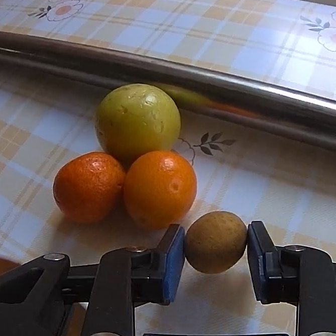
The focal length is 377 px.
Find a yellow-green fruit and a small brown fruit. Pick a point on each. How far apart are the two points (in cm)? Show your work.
Yellow-green fruit: at (138, 123), depth ≈ 18.8 cm
Small brown fruit: at (216, 241), depth ≈ 12.7 cm
Difference in the image plane ≈ 5.9 cm
Depth difference = 18.8 - 12.7 = 6.1 cm
Straight-line distance = √(difference in the image plane² + depth difference²) = √(5.9² + 6.1²) = 8.5 cm
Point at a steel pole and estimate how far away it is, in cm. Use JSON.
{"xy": [284, 100], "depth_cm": 19.8}
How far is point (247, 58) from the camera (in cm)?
26.3
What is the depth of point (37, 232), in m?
0.19
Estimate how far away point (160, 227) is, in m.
0.17
